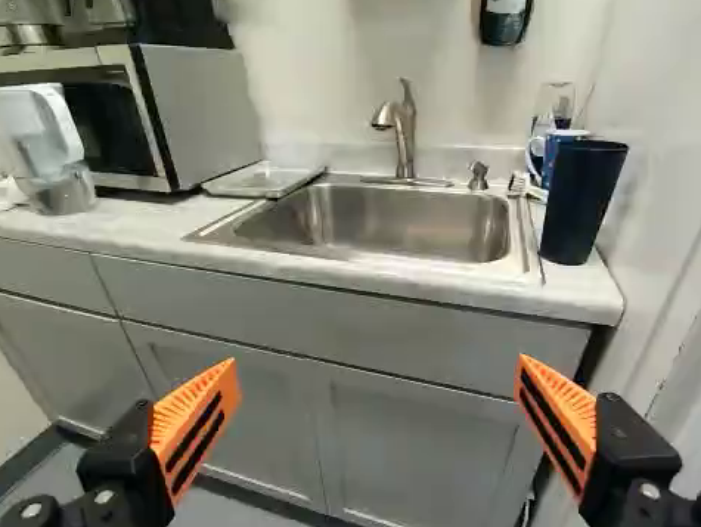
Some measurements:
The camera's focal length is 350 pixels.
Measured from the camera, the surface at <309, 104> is 107 cm away.
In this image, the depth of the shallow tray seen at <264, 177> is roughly 102 cm.
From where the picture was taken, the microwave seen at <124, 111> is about 81 cm away.
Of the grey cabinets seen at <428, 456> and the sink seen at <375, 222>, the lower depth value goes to the grey cabinets.
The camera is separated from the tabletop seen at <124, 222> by 79 cm.
